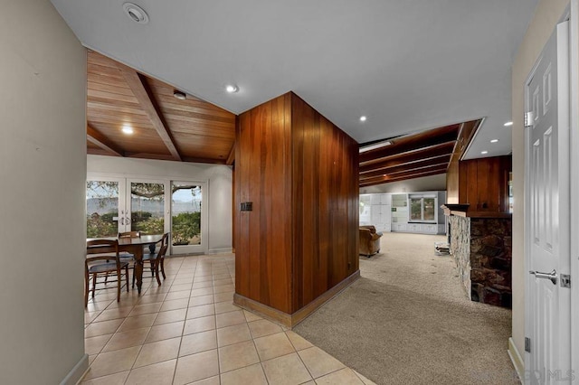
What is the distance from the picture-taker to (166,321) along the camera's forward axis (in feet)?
8.41

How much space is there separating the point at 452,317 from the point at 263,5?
11.9 feet

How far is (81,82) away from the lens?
5.66ft

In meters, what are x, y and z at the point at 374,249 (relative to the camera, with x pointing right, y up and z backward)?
(2.27, -1.54, -5.87)

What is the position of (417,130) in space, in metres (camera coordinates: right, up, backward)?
(2.05, 0.99, -3.50)

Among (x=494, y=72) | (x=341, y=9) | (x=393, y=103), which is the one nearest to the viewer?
(x=341, y=9)

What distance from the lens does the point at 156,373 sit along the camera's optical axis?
175 cm

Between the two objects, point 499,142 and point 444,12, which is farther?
point 499,142

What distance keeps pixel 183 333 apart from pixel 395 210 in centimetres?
1153

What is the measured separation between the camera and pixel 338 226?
3.42m

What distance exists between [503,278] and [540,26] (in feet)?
9.61

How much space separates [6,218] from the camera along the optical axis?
3.57 feet

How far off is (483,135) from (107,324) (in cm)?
617

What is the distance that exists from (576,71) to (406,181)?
1113cm

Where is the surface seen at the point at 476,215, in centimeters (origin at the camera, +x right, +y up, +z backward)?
(251, -31, -293)

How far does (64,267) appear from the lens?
1.51 metres

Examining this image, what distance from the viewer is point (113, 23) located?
1.49 m

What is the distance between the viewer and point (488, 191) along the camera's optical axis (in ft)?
18.3

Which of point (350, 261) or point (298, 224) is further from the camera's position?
point (350, 261)

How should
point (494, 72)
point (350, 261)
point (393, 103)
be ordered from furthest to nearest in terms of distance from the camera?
point (350, 261) > point (393, 103) > point (494, 72)

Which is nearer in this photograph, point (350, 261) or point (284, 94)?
point (284, 94)

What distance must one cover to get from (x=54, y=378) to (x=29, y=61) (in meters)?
1.94

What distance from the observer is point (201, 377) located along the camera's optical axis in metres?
1.71
